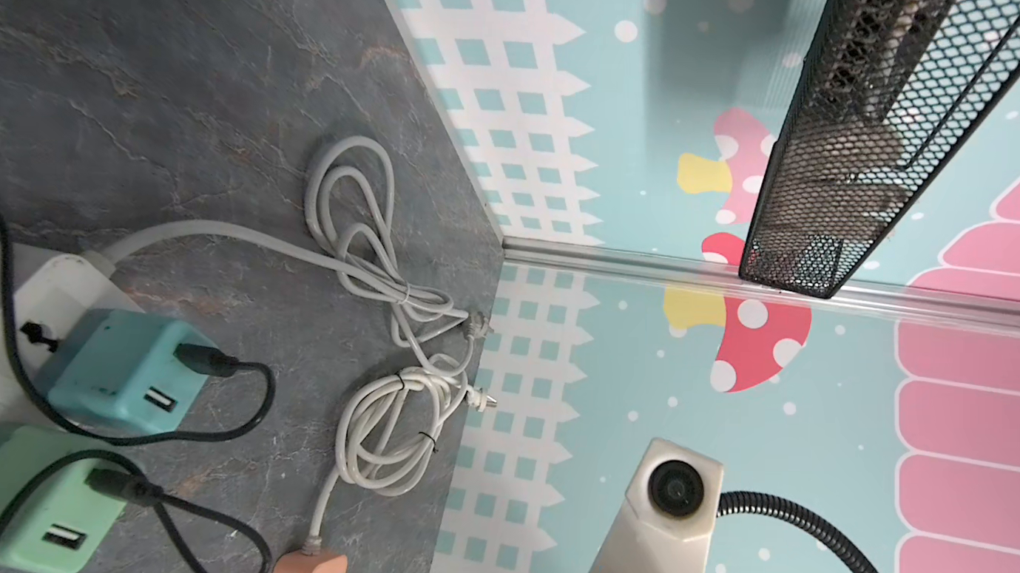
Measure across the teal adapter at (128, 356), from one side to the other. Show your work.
Real span ≈ 4.3 cm
Opposite edges: (107, 427), (142, 313)
Apparent span = √((142 - 107)² + (427 - 313)²) = 119 px
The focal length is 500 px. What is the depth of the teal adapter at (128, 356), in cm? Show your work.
Depth = focal length × real span / apparent span = 500 × 4.3 / 119 = 18.1 cm
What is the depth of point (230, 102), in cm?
28.5
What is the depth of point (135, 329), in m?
0.19
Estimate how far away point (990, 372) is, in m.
0.73
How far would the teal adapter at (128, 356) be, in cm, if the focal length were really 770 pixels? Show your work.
Depth = focal length × real span / apparent span = 770 × 4.3 / 119 = 27.8 cm
